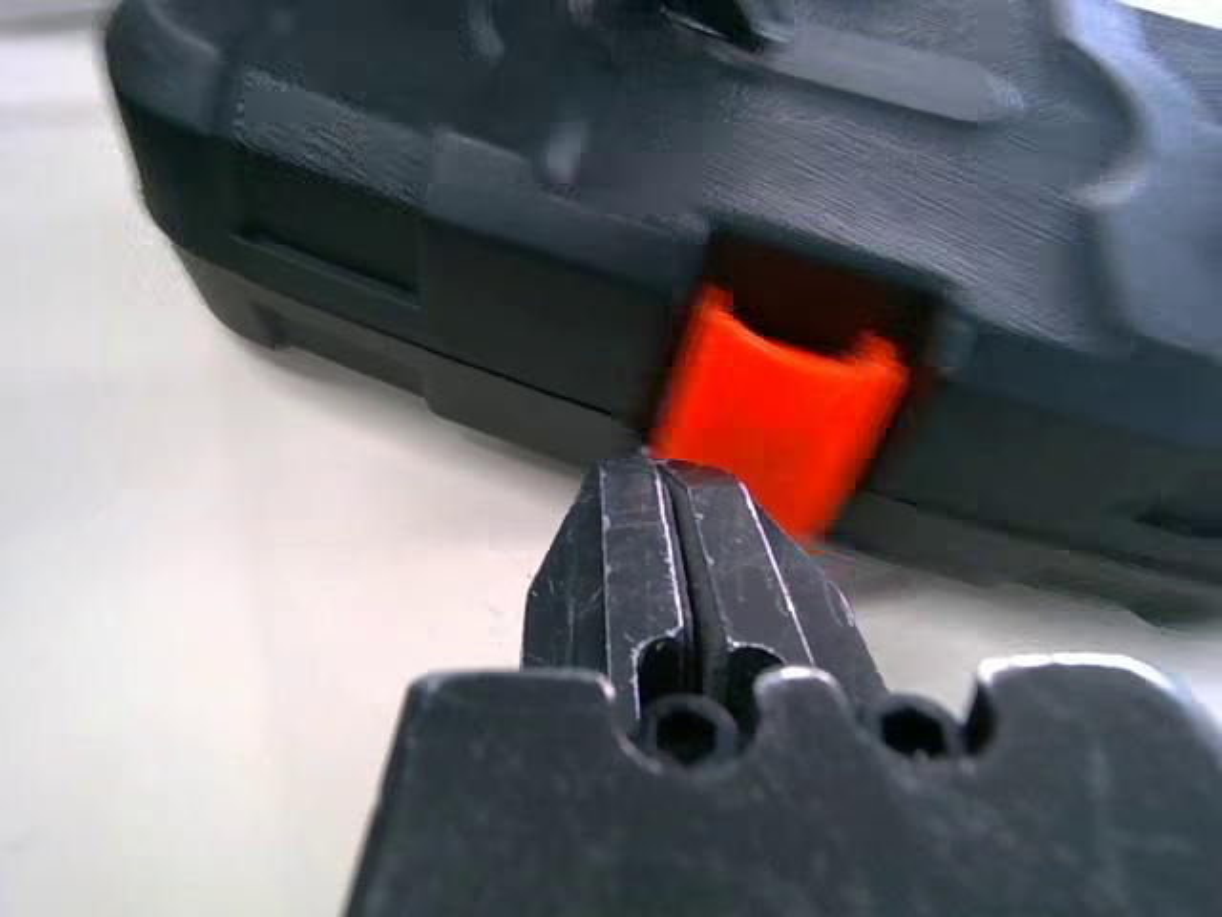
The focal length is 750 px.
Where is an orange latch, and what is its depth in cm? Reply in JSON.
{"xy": [791, 419], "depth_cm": 10.2}
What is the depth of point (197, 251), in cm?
13.2
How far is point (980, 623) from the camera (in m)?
0.141
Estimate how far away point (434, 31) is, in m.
0.117
